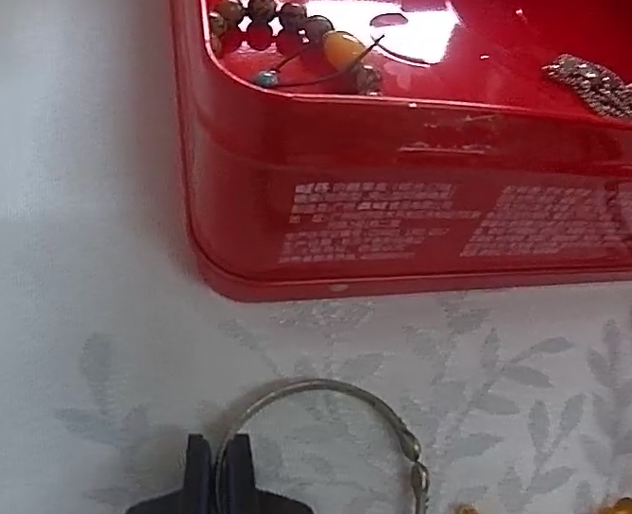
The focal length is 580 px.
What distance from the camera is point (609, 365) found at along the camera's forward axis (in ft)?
0.508

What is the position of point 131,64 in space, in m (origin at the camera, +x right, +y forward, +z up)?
(-0.058, 0.178, 0.065)

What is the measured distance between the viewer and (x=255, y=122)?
9.1cm

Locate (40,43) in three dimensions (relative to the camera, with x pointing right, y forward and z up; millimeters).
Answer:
(-93, 178, 78)

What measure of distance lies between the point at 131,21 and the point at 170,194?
0.081 metres

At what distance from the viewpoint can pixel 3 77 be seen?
16.7 cm

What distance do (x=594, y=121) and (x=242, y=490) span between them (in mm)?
96

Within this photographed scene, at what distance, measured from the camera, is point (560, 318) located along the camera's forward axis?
159 mm

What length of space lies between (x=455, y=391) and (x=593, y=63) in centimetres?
17.9

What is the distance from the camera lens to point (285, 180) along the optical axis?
0.103 m

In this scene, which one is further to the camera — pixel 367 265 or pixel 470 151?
pixel 367 265

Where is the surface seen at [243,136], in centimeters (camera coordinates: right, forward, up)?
(-1.2, 9.4, 2.0)

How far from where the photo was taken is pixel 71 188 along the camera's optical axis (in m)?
0.150

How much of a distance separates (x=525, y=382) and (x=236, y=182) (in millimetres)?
94

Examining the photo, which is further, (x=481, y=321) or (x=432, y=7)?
(x=432, y=7)

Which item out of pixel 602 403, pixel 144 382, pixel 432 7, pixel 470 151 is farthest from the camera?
pixel 432 7

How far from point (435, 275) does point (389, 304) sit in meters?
0.015

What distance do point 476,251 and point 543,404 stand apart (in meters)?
0.046

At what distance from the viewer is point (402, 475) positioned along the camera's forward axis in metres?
0.128

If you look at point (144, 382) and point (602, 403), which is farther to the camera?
point (602, 403)

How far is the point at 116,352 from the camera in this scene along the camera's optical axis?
129 mm

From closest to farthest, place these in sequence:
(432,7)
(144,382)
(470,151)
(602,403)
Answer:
(470,151) < (144,382) < (602,403) < (432,7)

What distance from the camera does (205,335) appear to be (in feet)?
0.446
